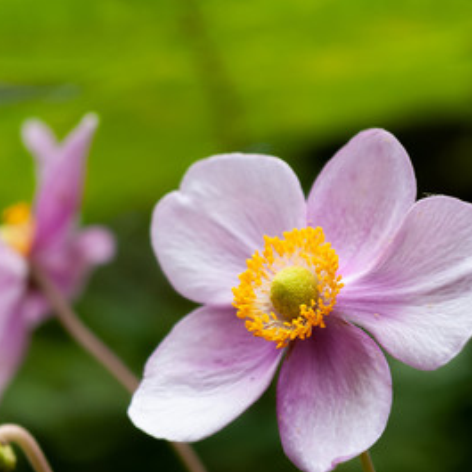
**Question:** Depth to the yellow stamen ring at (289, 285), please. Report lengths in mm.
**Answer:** About 284mm

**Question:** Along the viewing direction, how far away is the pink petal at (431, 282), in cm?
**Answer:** About 27.1cm

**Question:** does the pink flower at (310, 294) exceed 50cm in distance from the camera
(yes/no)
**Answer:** No

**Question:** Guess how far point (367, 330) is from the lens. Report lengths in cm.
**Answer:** About 28.5cm

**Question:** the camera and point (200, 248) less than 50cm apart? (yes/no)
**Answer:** Yes

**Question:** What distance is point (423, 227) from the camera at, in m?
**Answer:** About 0.271m

